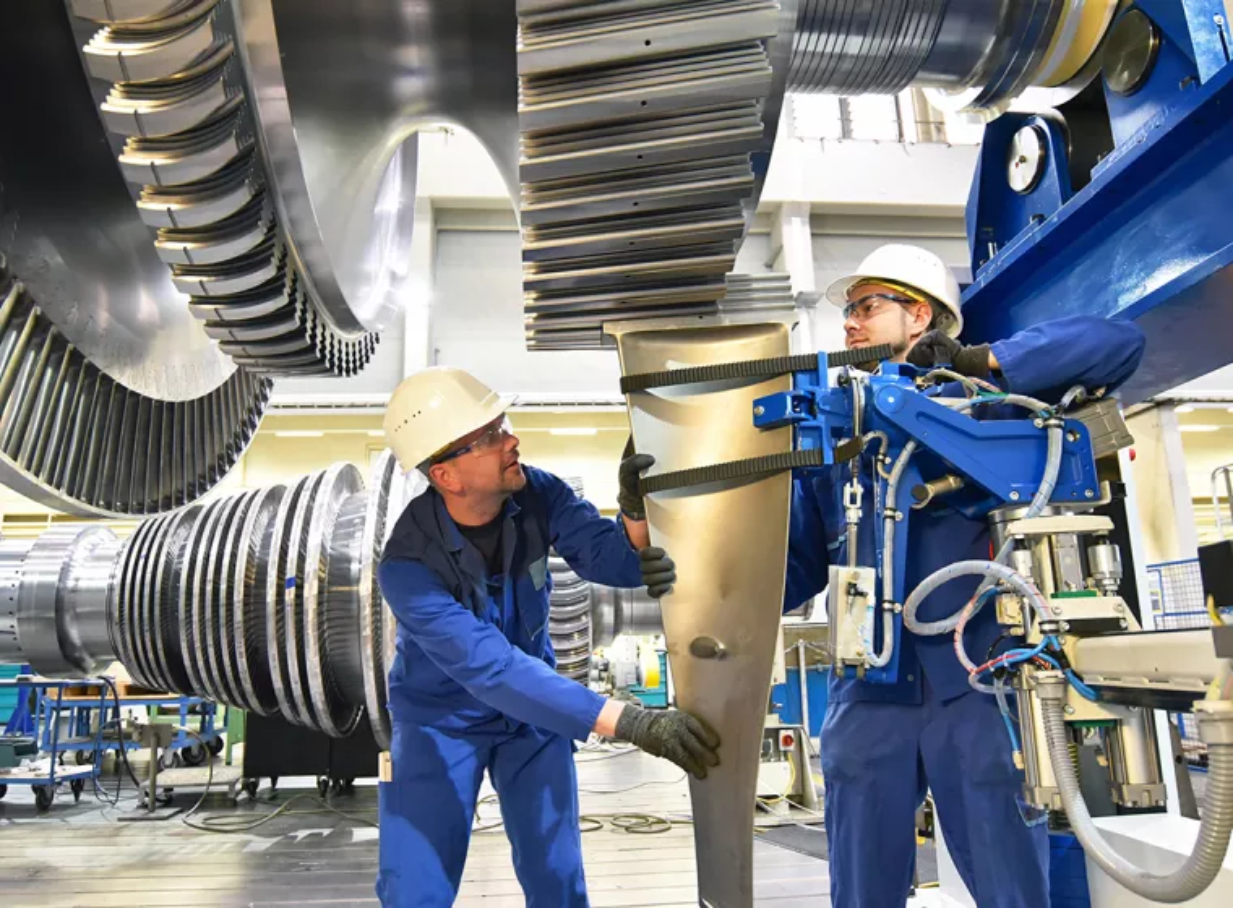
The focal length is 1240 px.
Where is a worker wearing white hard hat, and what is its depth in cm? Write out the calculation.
Position in the image: (930, 668)
Endpoints: (896, 907), (949, 269)
Apparent span = √((949 − 896)² + (907 − 269)²) = 640 px
Actual span ≈ 132.5 cm
Depth = focal length × actual span / apparent span = 1240 × 132.5 / 640 = 256.7 cm
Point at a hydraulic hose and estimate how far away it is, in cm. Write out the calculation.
Position in the image: (1006, 547)
Endpoints: (938, 634), (1055, 420)
Apparent span = √((1055 − 938)² + (634 − 420)²) = 244 px
Actual span ≈ 45.5 cm
Depth = focal length × actual span / apparent span = 1240 × 45.5 / 244 = 231.2 cm
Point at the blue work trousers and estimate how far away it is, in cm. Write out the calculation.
Position in the image: (899, 785)
Endpoints: (823, 732), (1047, 882)
Apparent span = √((1047 − 823)² + (882 − 732)²) = 270 px
Actual span ≈ 55.8 cm
Depth = focal length × actual span / apparent span = 1240 × 55.8 / 270 = 256.3 cm
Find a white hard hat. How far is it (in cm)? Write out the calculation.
Position in the image: (909, 279)
Endpoints: (859, 268), (959, 297)
Apparent span = √((959 − 859)² + (297 − 268)²) = 104 px
Actual span ≈ 24.8 cm
Depth = focal length × actual span / apparent span = 1240 × 24.8 / 104 = 295.7 cm
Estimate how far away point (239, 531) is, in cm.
513.4
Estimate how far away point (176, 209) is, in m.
2.23
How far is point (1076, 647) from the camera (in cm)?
207.9
